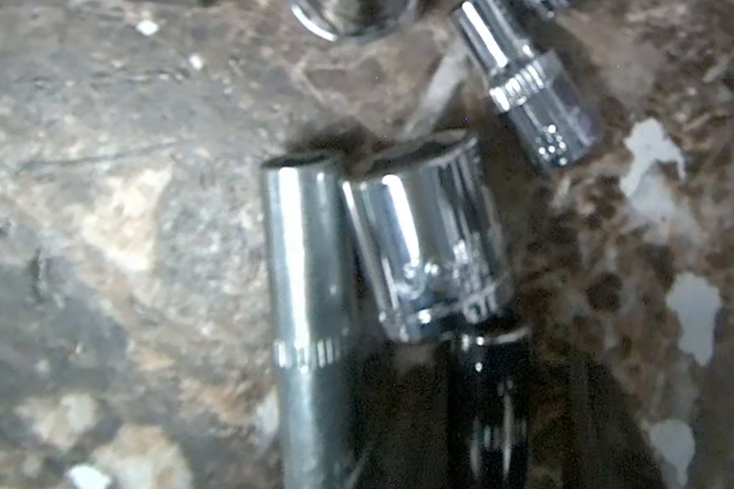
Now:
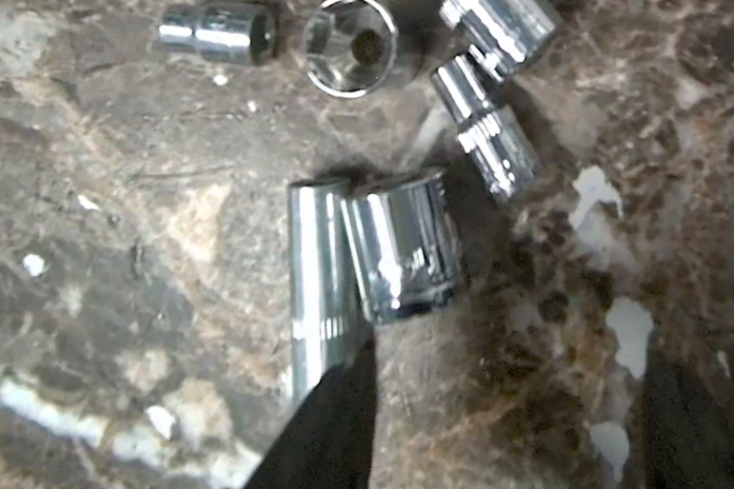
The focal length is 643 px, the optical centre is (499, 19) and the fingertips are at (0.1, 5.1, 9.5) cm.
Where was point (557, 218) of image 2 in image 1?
[606, 185]
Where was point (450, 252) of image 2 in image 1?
[496, 242]
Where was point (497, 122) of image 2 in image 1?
[540, 72]
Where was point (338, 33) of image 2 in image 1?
out of view
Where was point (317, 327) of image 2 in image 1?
[310, 350]
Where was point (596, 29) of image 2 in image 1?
out of view
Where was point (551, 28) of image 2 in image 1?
out of view
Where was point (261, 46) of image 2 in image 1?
out of view
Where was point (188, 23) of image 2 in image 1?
out of view
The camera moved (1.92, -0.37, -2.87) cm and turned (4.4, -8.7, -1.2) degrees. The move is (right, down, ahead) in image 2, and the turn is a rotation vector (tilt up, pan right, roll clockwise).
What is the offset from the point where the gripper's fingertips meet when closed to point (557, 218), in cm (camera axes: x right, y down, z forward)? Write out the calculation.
In image 1: (606, 185)
Lens distortion: small
Without the rotation = (606, 185) rotated by (-4.4, 8.7, 1.2) degrees = (709, 250)
Parallax in x = 709 - 557 = 152 px
Pixels from centre = 709 - 499 = 210 px
Depth = (focal length * move right - pixels from centre * move ahead) / parallax = (643 * 1.92 - 210 * (-2.87)) / 152 = (1234.56 - (-602.7)) / 152 = 1837.26 / 152 = 12.1 cm
Right of the camera: about 1.1 cm
Down from the camera: about 3.5 cm
Offset = (right, down, depth) - fingertips = (1.1, 3.5, 12.1) - (0.1, 5.1, 9.5) = (1.0, -1.6, 2.6) cm
Between the fingers? no
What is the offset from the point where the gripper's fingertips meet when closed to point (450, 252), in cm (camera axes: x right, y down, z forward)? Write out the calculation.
In image 1: (496, 242)
Lens distortion: small
Without the rotation = (496, 242) rotated by (-4.4, 8.7, 1.2) degrees = (590, 303)
Parallax in x = 590 - 450 = 140 px
Pixels from centre = 590 - 499 = 91 px
Depth = (focal length * move right - pixels from centre * move ahead) / parallax = (643 * 1.92 - 91 * (-2.87)) / 140 = (1234.56 - (-261.17)) / 140 = 1495.73 / 140 = 10.7 cm
Right of the camera: about -0.8 cm
Down from the camera: about 3.6 cm
Offset = (right, down, depth) - fingertips = (-0.8, 3.6, 10.7) - (0.1, 5.1, 9.5) = (-0.9, -1.5, 1.2) cm
Between the fingers? no
